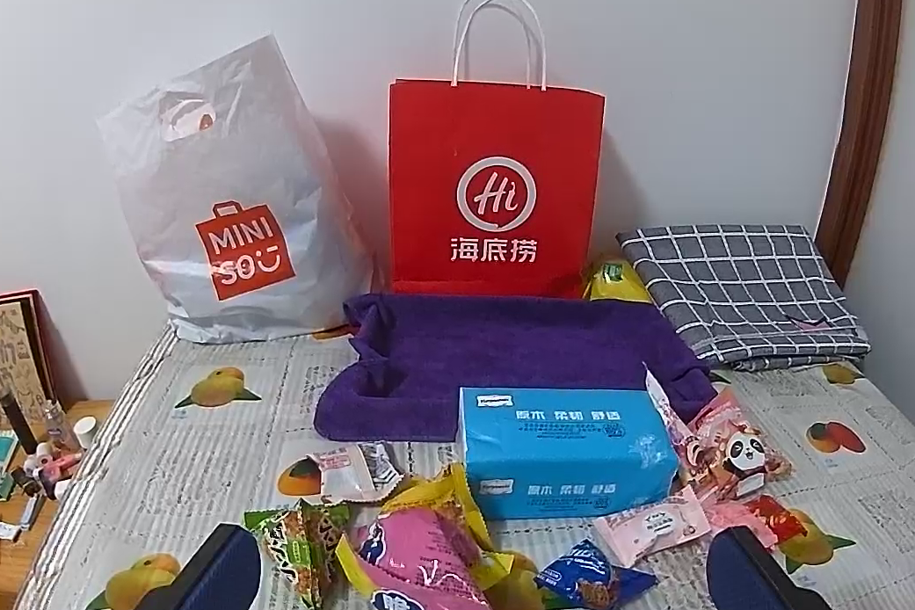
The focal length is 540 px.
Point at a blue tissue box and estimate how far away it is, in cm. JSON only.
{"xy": [545, 453], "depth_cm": 36.1}
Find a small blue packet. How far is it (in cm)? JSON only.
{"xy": [584, 577], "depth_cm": 32.4}
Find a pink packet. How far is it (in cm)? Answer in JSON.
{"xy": [633, 533], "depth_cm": 35.5}
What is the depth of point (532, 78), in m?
0.586
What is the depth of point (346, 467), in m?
0.390
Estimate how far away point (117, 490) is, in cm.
36.2
